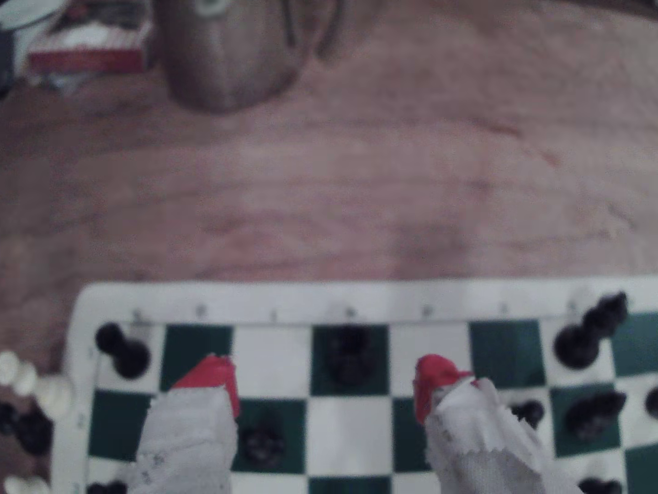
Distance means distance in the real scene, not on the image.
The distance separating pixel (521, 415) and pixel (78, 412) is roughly 21.5 centimeters.
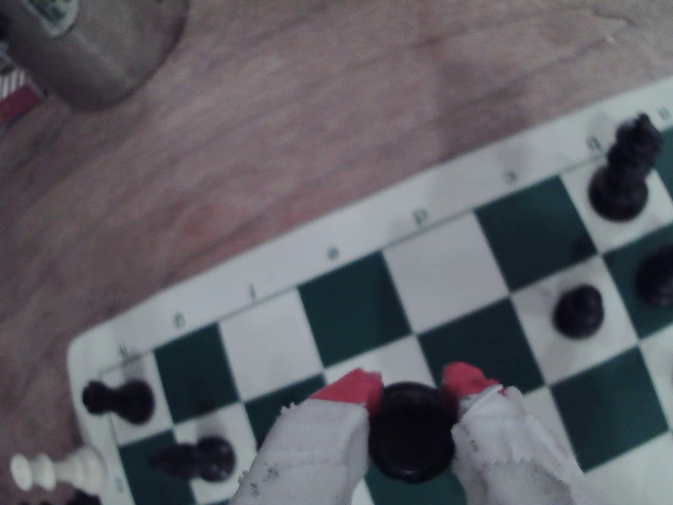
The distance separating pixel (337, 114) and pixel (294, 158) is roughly 2.8 centimeters.
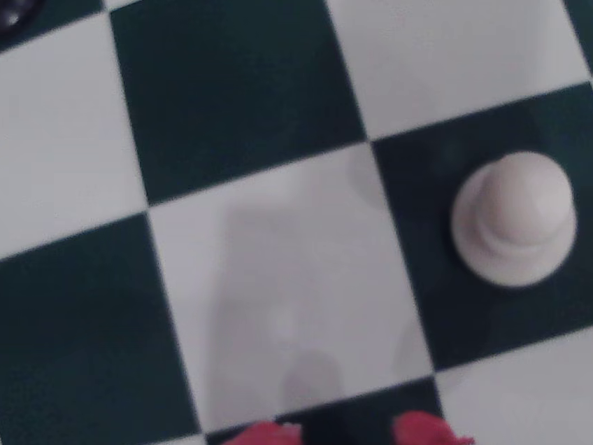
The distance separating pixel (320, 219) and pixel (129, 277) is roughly 3.3 centimeters.
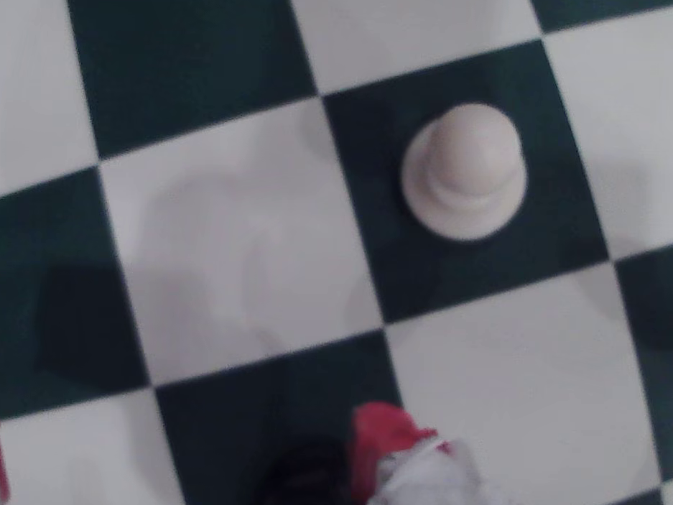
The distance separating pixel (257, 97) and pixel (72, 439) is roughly 6.3 centimeters.
